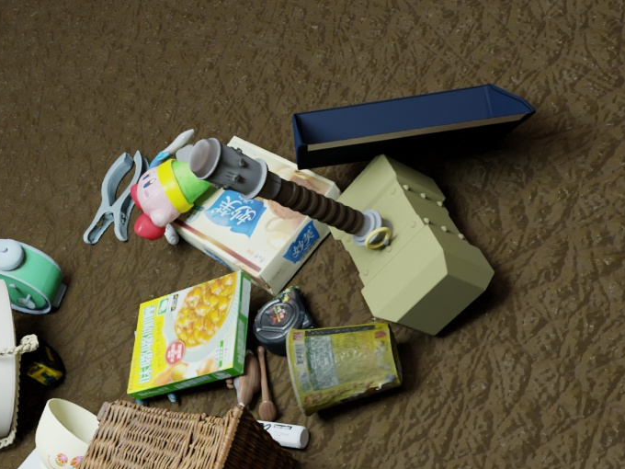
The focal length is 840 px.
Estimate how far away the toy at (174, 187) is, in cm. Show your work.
Endpoints: (193, 132), (134, 232)
True size ≈ 15.4 cm
Apparent size = sqrt((193 - 134)^2 + (232 - 132)^2) = 116 px
Depth = focal length * true size / apparent size = 840 * 15.4 / 116 = 111.5 cm
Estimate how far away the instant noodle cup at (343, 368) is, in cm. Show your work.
Endpoints: (290, 374), (397, 352)
True size ≈ 11.8 cm
Apparent size = sqrt((397 - 290)^2 + (374 - 352)^2) = 109 px
Depth = focal length * true size / apparent size = 840 * 11.8 / 109 = 90.9 cm
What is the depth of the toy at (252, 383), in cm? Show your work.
Endpoints: (257, 347), (273, 422)
True size ≈ 9.0 cm
Apparent size = sqrt((273 - 257)^2 + (422 - 347)^2) = 77 px
Depth = focal length * true size / apparent size = 840 * 9.0 / 77 = 98.2 cm
